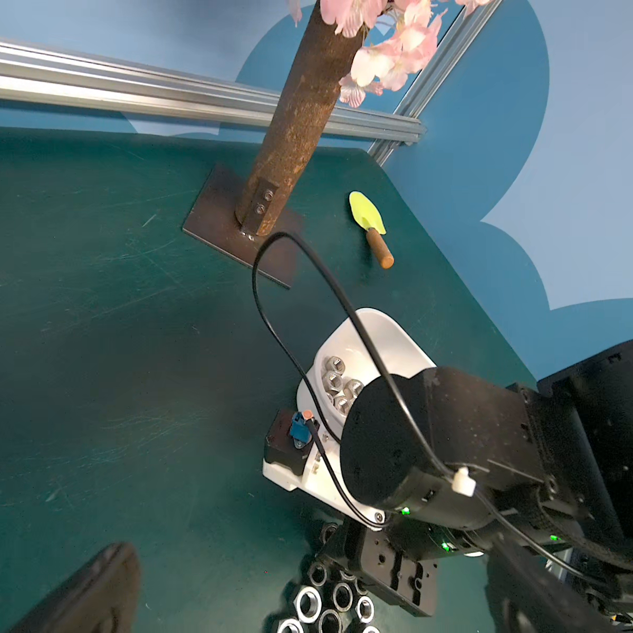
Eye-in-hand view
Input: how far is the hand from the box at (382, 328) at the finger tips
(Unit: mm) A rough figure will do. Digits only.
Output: 342
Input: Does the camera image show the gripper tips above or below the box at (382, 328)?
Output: below
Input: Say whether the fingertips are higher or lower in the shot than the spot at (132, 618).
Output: higher
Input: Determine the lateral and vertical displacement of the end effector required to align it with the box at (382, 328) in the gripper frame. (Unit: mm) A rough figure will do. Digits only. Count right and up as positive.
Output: (83, -92)
